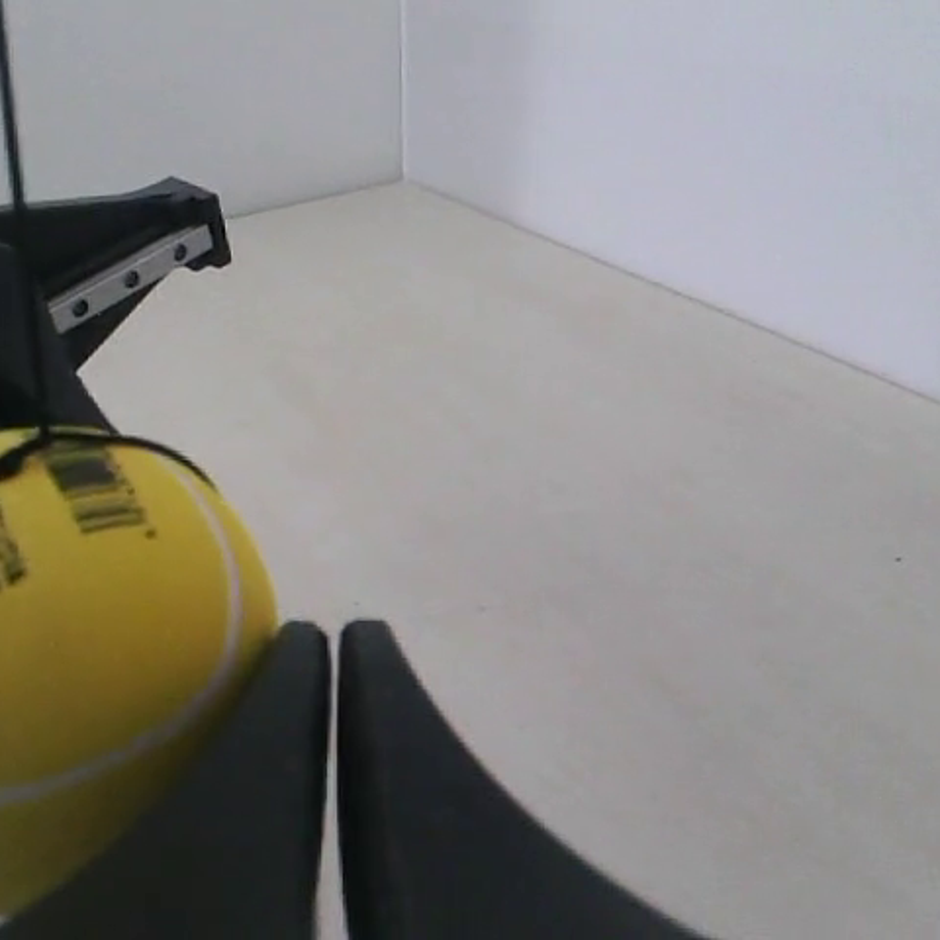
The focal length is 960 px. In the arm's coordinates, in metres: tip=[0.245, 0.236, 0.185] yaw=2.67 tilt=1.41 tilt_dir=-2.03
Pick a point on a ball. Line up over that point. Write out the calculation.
Ball: at (18, 688)
Spot straight below the gripper: below the picture
Gap right in the picture ≈ -0.030 m
Gap up in the picture ≈ -0.019 m (measured in the arm's xy plane; from this camera angle, the point appears above the landing spot)
Picture right, in the arm's axes = (cos(yaw), sin(yaw)) = (cos(2.67), sin(2.67)) = (-0.891, 0.454)
Picture up, in the arm's axes = (-sin(yaw), cos(yaw)) = (-0.454, -0.891)
Move = gap right × picture right + gap up × picture up = -0.030 × (-0.891, 0.454) + (-0.019) × (-0.454, -0.891) = (0.035, 0.003) m
Target = tip + move = (0.245, 0.236) + (0.035, 0.003) = (0.280, 0.239) m
Length of the move = √(0.035² + 0.003²) = 0.035 m
Lined up to begin with (within 0.02 m)? 0.035 ≥ 0.02, so no
